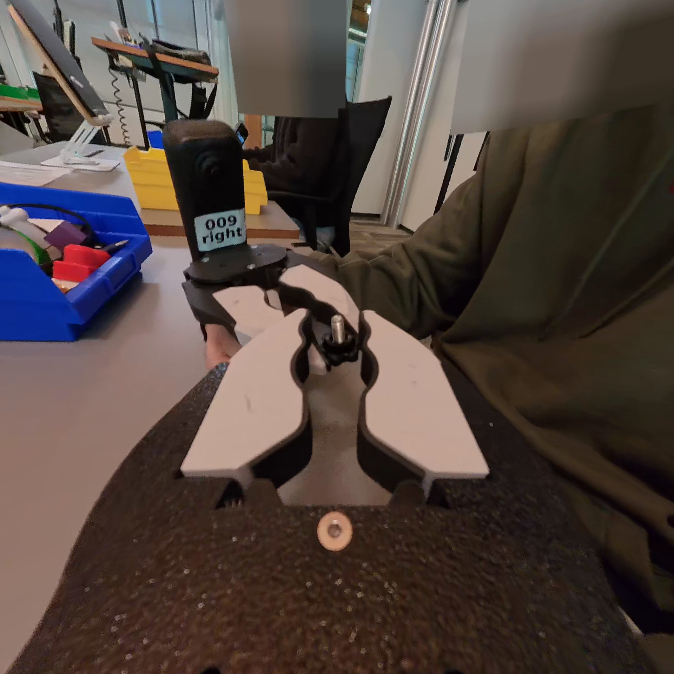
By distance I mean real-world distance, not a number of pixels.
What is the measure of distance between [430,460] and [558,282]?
0.974ft

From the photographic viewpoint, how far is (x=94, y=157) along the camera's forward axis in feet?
3.444

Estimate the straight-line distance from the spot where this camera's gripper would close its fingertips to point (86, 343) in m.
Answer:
0.304

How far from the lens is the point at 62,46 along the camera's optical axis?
84.5 cm

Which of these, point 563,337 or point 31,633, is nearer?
point 31,633

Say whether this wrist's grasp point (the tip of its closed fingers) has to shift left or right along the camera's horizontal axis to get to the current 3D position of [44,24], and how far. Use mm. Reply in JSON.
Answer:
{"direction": "left", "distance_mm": 829}

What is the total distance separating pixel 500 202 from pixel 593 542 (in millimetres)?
327

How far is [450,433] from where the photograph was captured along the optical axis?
2.78 inches

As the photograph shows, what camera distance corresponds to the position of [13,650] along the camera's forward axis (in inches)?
5.16

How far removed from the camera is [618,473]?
222 mm

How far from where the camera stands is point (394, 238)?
3527mm

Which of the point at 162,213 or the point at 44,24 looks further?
the point at 44,24

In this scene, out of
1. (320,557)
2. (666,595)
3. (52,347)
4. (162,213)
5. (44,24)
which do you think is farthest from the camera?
(44,24)

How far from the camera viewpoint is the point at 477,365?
311 millimetres

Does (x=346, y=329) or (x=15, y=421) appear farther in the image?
(x=15, y=421)

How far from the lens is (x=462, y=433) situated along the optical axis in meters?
0.071

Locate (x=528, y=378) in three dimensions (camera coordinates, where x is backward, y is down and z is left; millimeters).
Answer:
(-282, 41, -191)

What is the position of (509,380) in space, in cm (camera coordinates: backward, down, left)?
(-28.9, 4.4, -17.6)

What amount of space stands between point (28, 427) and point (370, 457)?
286 mm

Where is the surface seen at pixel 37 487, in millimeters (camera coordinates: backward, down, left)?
(-185, 99, 196)

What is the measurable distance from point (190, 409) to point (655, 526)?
0.316 m

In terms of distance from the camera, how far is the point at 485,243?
0.344 metres

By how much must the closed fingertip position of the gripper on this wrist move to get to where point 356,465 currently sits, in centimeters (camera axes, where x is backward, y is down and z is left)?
(-8.7, 11.5, -1.6)

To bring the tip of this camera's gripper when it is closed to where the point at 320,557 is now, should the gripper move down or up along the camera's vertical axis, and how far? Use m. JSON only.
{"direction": "down", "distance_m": 0.046}

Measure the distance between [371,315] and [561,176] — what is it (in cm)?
28.7

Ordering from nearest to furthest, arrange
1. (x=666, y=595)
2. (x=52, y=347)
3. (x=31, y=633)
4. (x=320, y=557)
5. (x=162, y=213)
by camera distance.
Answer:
(x=320, y=557) < (x=31, y=633) < (x=666, y=595) < (x=52, y=347) < (x=162, y=213)

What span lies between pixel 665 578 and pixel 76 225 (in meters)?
0.671
